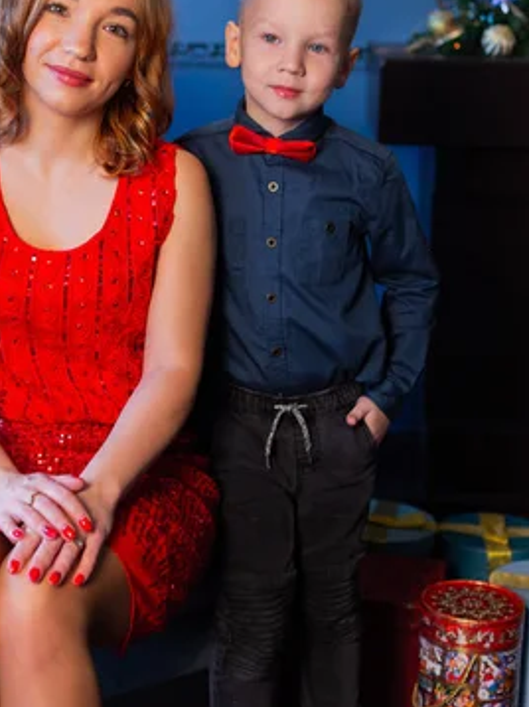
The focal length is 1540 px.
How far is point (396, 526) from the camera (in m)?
2.46
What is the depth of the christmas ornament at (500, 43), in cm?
270.7
